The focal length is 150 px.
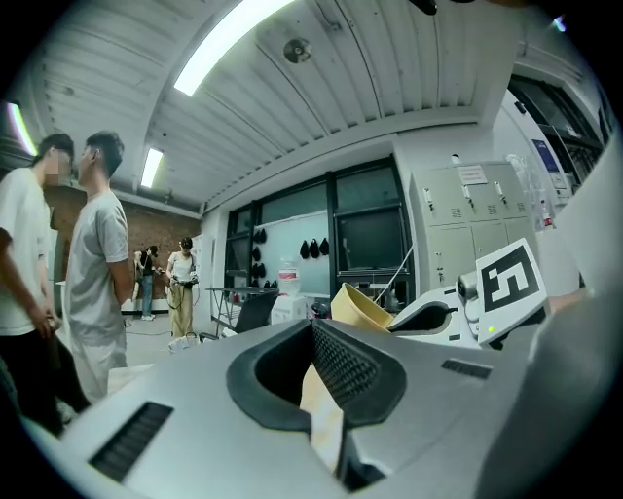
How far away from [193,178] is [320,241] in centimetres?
339.7

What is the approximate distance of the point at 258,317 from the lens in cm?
120.5

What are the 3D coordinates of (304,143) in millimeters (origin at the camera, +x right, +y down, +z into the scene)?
(-158, -1815, 2235)

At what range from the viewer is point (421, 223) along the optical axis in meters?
1.125

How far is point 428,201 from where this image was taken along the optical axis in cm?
100.5

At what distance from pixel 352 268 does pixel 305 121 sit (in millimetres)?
2348

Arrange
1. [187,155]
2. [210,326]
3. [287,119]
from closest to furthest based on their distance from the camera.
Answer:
[287,119] < [187,155] < [210,326]

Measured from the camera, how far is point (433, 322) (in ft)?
0.543

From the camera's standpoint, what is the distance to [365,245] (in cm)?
215.5

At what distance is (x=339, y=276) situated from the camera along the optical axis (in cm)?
210.8

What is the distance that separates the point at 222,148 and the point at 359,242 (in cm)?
289.9

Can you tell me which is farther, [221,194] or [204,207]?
[204,207]

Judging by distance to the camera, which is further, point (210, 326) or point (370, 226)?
point (210, 326)

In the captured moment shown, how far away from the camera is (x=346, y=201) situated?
2.420 m

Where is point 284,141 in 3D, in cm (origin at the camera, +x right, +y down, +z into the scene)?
(-48.4, -181.3, 215.9)

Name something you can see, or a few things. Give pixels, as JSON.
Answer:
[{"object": "container", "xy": [359, 305]}]

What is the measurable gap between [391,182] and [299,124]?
1683mm

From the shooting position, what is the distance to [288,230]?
2835mm
